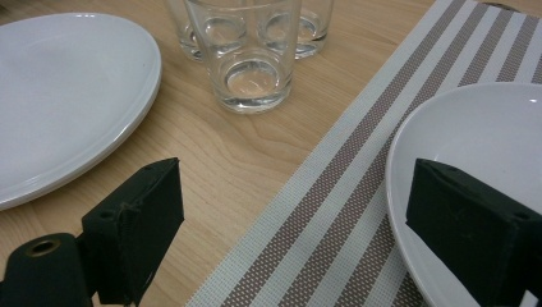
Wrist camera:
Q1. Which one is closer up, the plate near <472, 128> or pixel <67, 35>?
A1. Going with the plate near <472, 128>.

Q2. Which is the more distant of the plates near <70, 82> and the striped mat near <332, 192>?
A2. Looks like the plates.

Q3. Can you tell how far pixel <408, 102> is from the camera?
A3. It's roughly 214 millimetres from the lens.

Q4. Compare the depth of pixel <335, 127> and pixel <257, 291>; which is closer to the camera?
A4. The closer one is pixel <257, 291>.

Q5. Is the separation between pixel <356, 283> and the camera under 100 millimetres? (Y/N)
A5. N

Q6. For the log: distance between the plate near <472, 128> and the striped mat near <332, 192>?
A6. Best guess: 109 millimetres.

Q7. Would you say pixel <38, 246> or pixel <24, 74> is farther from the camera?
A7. Probably pixel <24, 74>.

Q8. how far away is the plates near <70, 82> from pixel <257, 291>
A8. It comes to 224 millimetres.

